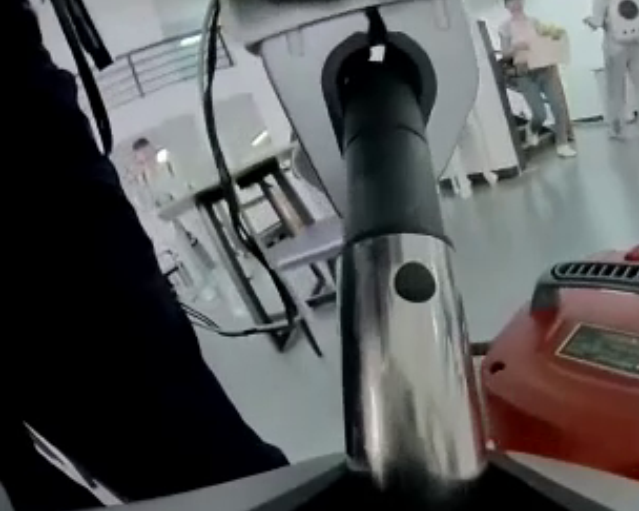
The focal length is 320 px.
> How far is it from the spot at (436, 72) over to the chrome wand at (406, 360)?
Looks like 12.1 cm.
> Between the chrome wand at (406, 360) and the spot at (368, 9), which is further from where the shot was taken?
The spot at (368, 9), it's more distant.
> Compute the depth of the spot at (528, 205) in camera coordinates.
About 168.5 cm.
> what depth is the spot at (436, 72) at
About 12.5 cm from the camera.
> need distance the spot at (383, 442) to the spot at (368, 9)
Approximately 16.5 cm.
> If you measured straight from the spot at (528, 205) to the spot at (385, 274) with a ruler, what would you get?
~205.9 cm
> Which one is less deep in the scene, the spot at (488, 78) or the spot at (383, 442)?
I'd say the spot at (383, 442).
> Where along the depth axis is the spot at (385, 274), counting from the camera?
9.5 cm.
